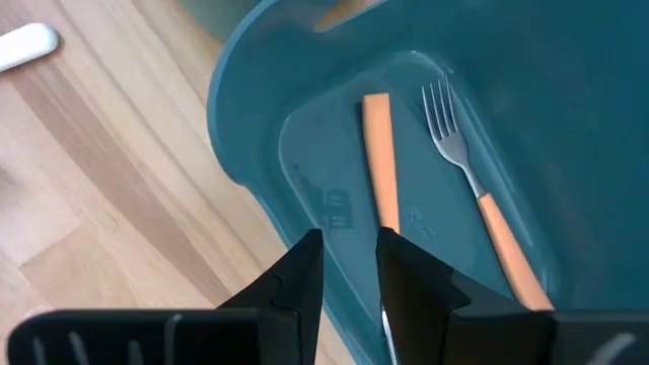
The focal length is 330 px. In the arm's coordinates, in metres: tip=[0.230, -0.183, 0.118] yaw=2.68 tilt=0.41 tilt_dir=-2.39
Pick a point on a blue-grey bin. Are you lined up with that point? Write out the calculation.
Blue-grey bin: at (233, 121)
Spot straight below the gripper: (310, 216)
Offset right in the picture ≈ -0.042 m
Offset up in the picture ≈ 0.044 m
Picture right, in the arm's axes = (cos(yaw), sin(yaw)) = (cos(2.68), sin(2.68)) = (-0.895, 0.445)
Picture up, in the arm's axes = (-sin(yaw), cos(yaw)) = (-0.445, -0.895)
Move = offset right × picture right + offset up × picture up = -0.042 × (-0.895, 0.445) + 0.044 × (-0.445, -0.895) = (0.018, -0.058) m
New position = tip + move = (0.230, -0.183) + (0.018, -0.058) = (0.248, -0.241) m
Distance to move = √(0.018² + (-0.058)²) = 0.061 m
Lined up (within 0.02 m)? 0.061 ≥ 0.02, so no
